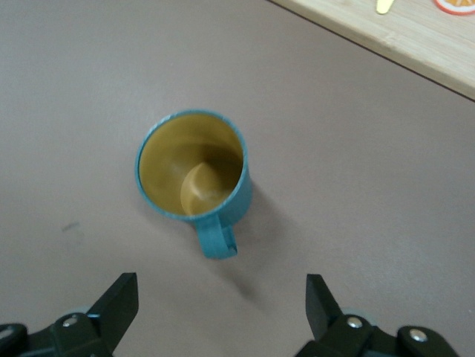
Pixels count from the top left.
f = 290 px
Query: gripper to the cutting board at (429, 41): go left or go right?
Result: right
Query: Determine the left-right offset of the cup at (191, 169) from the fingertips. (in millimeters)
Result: 40 to the left
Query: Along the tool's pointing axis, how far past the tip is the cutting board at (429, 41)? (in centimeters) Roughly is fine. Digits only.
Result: 16
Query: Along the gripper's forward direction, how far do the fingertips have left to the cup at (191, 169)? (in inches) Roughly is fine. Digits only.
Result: 6
